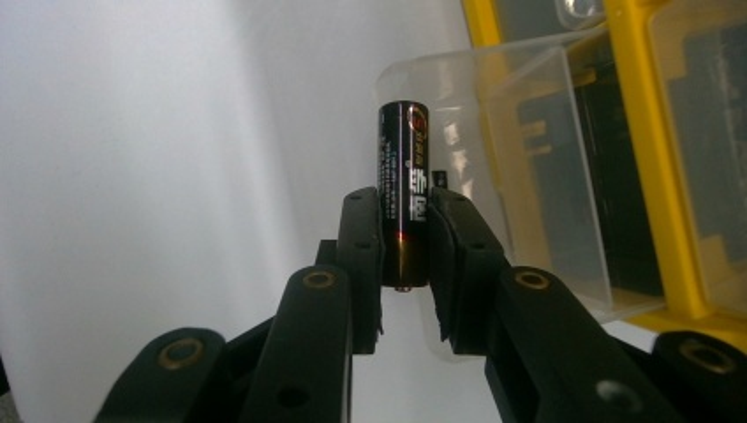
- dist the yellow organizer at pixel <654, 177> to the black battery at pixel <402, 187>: 11.1 cm
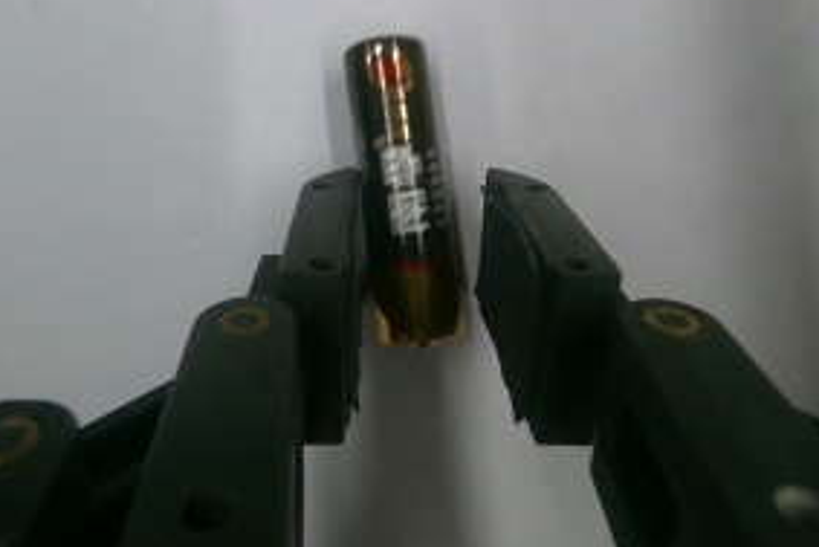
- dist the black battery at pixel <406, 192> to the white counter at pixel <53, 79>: 7.2 cm
